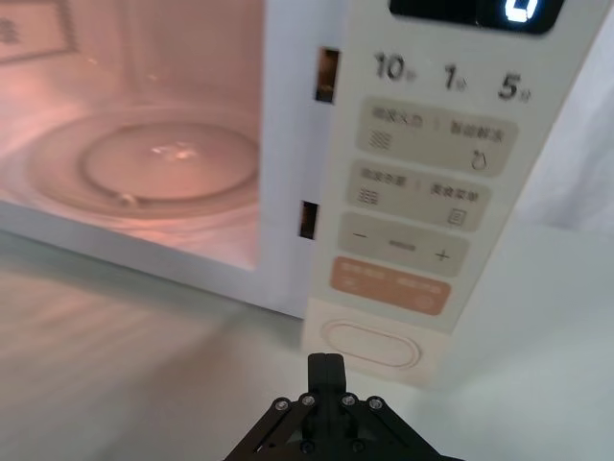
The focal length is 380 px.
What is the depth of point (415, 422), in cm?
22.7
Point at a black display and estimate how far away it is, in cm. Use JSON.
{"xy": [523, 16], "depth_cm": 11.9}
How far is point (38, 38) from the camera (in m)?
0.360
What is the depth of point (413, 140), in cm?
14.9
